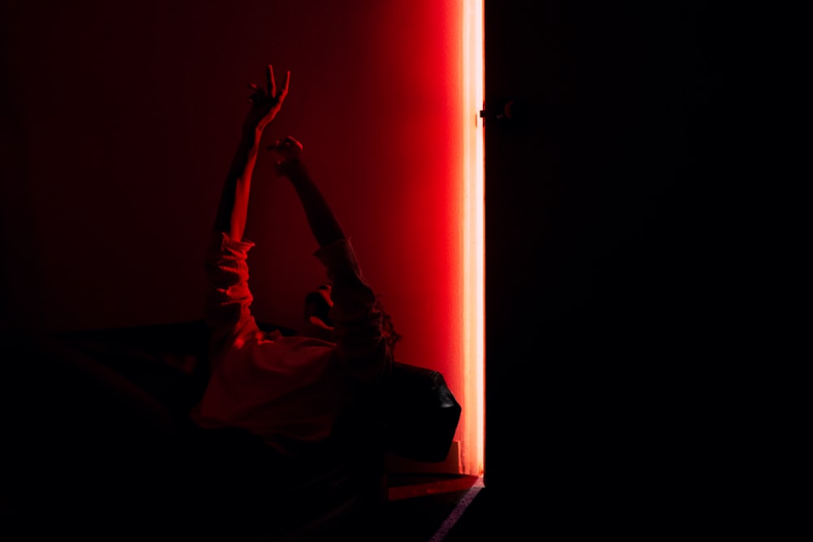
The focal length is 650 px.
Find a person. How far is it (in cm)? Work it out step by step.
Pixel: (306, 361)
Endpoints: (251, 84), (332, 513)
Span in pixels = √((332 - 251)² + (513 - 84)²) = 437 px
True span ≈ 110.0 cm
Depth = focal length · true span / span in pixels = 650 · 110.0 / 437 = 163.6 cm
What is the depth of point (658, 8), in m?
1.640
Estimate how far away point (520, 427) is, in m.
1.912
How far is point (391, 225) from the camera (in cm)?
226.2
